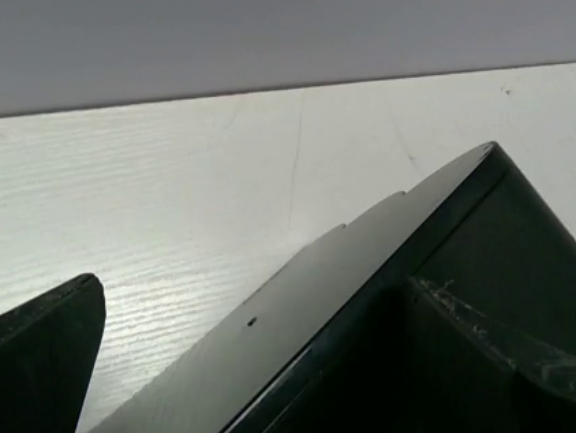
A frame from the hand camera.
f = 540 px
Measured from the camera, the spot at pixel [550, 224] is 7.2 in away.
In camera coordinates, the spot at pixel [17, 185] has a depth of 11.6 in.
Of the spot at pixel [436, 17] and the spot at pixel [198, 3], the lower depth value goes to the spot at pixel [198, 3].
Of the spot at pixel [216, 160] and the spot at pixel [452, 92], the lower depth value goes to the spot at pixel [216, 160].
